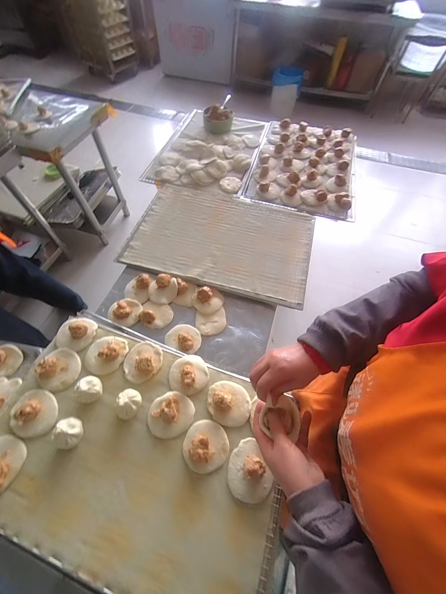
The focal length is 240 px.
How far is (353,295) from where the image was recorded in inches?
67.84

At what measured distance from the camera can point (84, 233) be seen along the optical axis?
1.61 metres

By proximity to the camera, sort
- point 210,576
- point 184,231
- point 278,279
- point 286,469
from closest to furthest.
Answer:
point 286,469 → point 210,576 → point 278,279 → point 184,231

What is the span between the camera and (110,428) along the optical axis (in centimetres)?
51.6

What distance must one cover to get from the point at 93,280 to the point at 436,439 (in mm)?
1974

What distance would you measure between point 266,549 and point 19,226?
6.692ft

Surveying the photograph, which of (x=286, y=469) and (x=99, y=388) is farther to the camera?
(x=99, y=388)

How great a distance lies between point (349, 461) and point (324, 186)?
1.00 metres

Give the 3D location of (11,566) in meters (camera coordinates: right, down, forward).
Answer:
(-0.356, 0.451, 0.406)

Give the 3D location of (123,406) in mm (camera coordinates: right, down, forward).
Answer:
(-206, 223, 493)

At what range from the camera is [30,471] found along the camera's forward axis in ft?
1.54

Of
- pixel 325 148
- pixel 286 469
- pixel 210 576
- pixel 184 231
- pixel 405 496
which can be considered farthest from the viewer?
pixel 325 148

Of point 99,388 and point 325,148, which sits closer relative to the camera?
point 99,388

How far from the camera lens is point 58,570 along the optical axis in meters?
0.41

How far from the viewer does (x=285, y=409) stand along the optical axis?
41.0 cm

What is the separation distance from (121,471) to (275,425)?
1.071 feet

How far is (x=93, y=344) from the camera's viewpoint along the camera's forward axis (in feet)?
1.90

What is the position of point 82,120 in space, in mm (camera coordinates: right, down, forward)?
(-729, -920, 1191)

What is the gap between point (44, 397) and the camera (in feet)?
1.71

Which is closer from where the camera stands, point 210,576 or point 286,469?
point 286,469

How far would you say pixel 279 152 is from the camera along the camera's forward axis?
1071 millimetres

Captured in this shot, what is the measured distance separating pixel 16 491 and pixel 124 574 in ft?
0.81

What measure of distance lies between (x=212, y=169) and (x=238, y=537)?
1.12 meters
